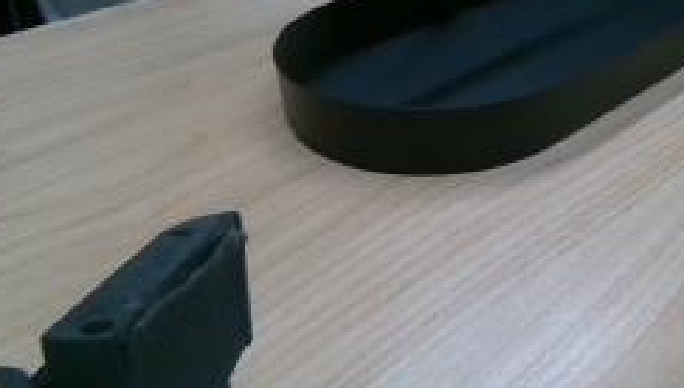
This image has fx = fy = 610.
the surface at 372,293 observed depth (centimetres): 20.0
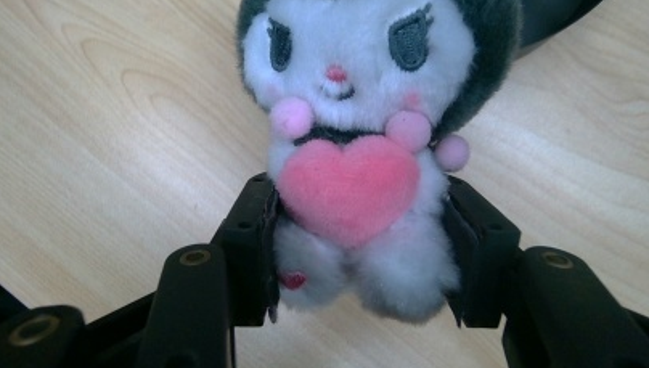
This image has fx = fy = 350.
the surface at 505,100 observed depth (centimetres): 18.0
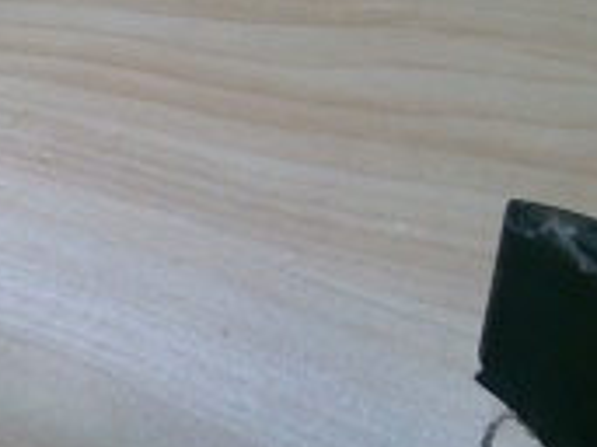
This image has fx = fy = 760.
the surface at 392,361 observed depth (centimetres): 15.9
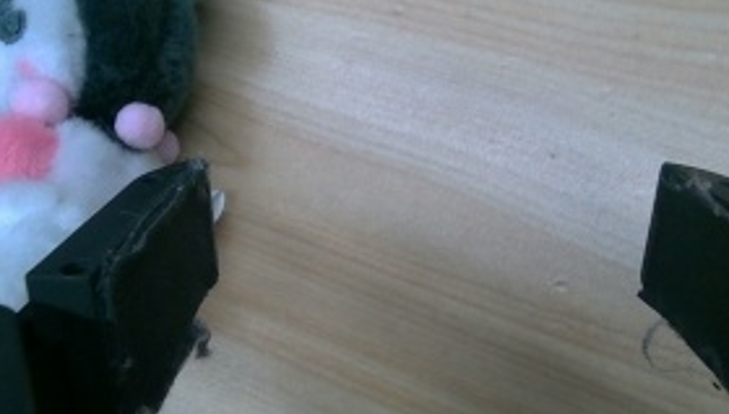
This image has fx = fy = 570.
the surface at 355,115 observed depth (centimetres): 14.9
